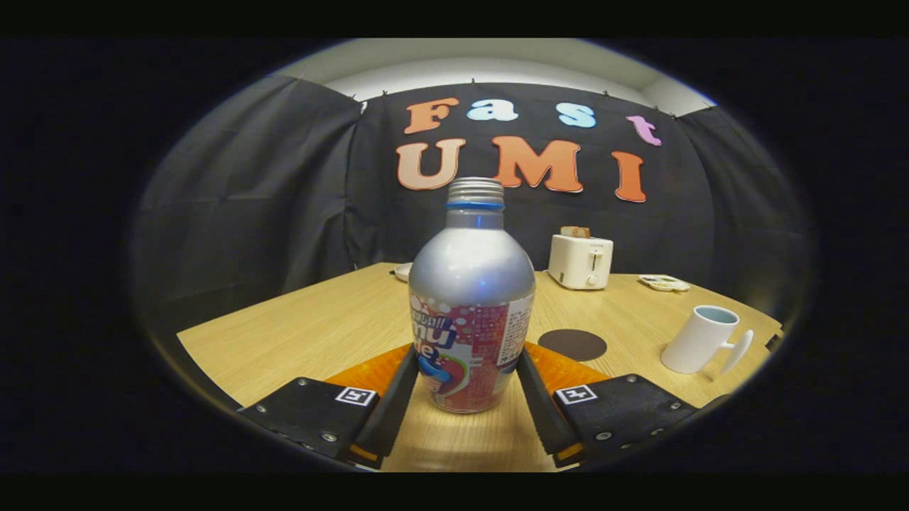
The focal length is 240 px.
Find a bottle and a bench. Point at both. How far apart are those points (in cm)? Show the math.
Bottle: pixel (470, 312), depth ≈ 9.7 cm
Bench: pixel (298, 333), depth ≈ 24.0 cm
Difference across the image ≈ 22.4 cm
Depth difference = 24.0 - 9.7 = 14.3 cm
Distance = √(difference across the image² + depth difference²) = √(22.4² + 14.3²) = 26.6 cm
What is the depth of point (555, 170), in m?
0.711
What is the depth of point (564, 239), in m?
0.531
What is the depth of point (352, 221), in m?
0.912
